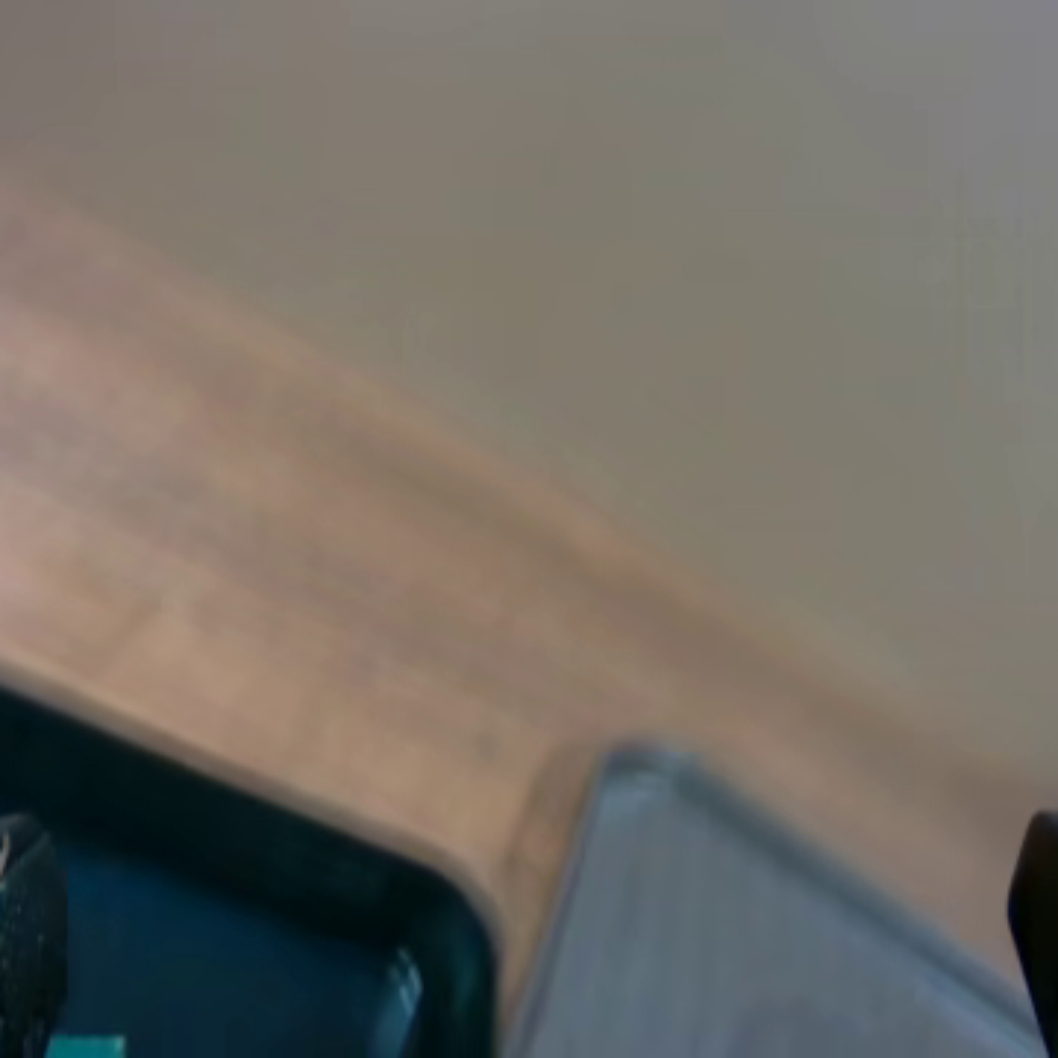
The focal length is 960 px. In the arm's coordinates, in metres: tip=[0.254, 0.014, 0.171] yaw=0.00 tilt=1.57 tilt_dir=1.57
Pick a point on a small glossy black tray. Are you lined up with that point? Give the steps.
Small glossy black tray: at (189, 894)
Where the gripper would land, going straight down: below the image
Gap right in the image ≈ -0.010 m
Gap up in the image ≈ 0.124 m
Image right, in the arm's axes = (cos(yaw), sin(yaw)) = (cos(0.00), sin(0.00)) = (1.000, 0.000)
Image up, in the arm's axes = (-sin(yaw), cos(yaw)) = (0.000, 1.000)
Move = gap right × image right + gap up × image up = -0.010 × (1.000, 0.000) + 0.124 × (0.000, 1.000) = (-0.010, 0.124) m
Goal = tip + move = (0.254, 0.014) + (-0.010, 0.124) = (0.244, 0.138) m
Length of the move = √((-0.010)² + 0.124²) = 0.124 m
Lined up (within 0.02 m)? 0.124 ≥ 0.02, so no
